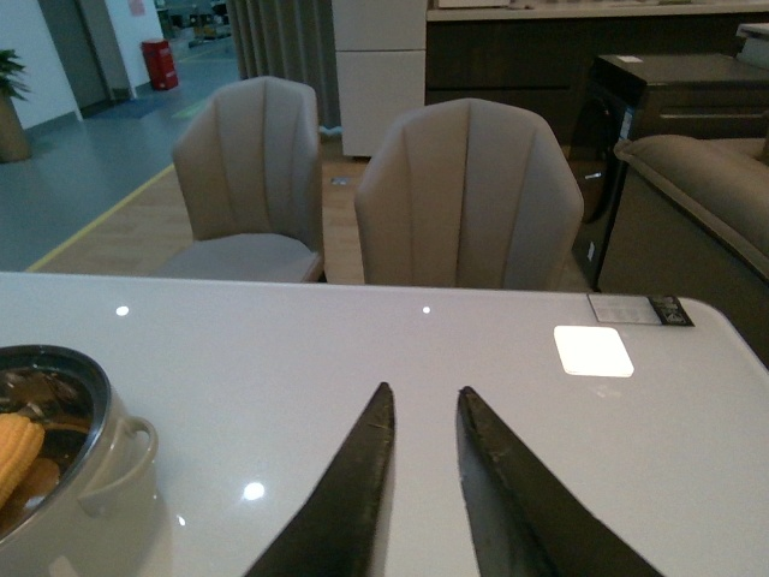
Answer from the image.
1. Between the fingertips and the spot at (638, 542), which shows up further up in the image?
The fingertips are further up in the image.
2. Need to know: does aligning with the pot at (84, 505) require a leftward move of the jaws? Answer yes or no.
Yes.
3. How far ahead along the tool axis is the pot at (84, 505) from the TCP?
About 13.7 centimeters, forward only.
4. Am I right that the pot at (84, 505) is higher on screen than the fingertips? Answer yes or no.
No.
